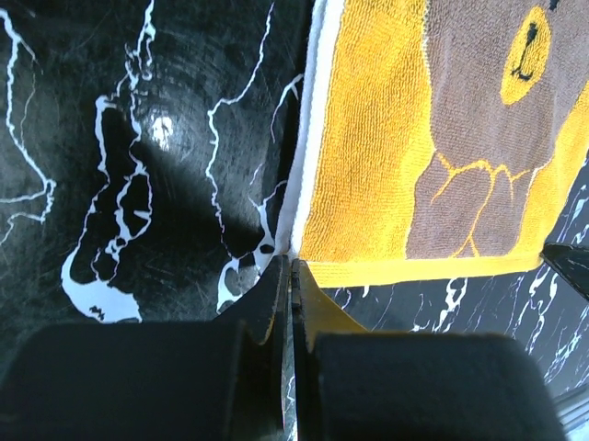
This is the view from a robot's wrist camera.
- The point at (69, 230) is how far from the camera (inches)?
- 4.4 inches
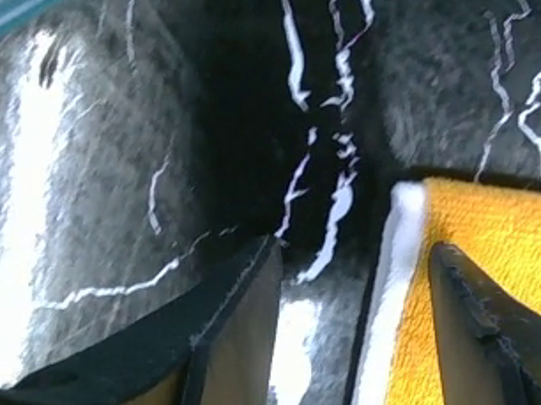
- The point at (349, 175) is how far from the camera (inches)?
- 5.9 inches
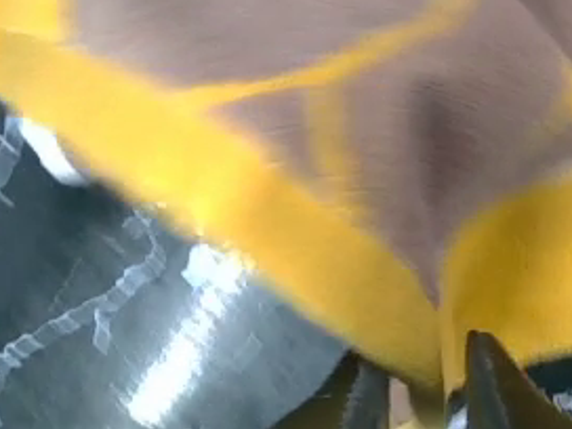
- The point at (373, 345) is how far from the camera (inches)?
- 5.6 inches
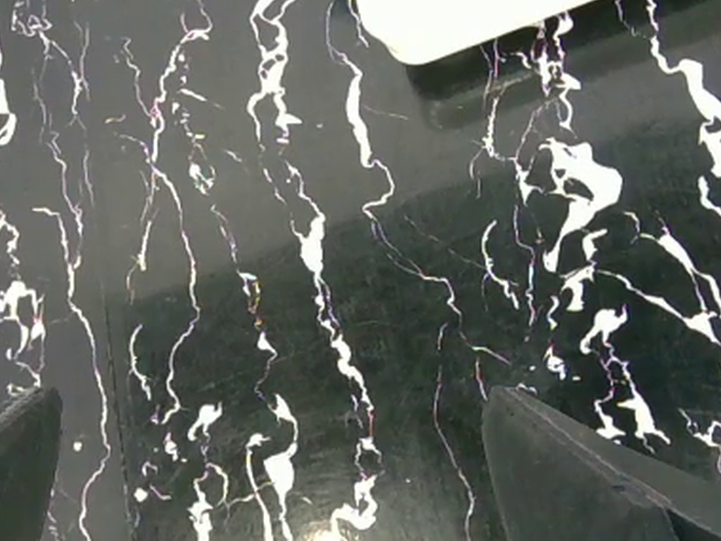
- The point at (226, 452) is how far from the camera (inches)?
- 14.0 inches
